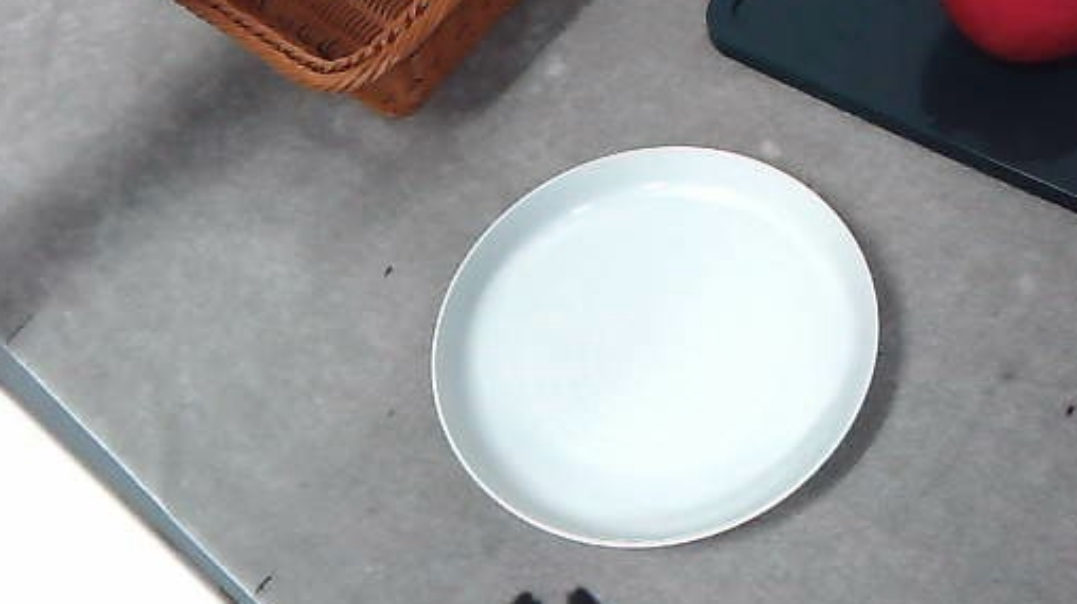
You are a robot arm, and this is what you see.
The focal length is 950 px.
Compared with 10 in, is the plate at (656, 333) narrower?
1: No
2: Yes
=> 2
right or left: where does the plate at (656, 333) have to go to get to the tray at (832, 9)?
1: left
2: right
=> 2
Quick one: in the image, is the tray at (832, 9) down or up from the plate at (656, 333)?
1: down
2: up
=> 2
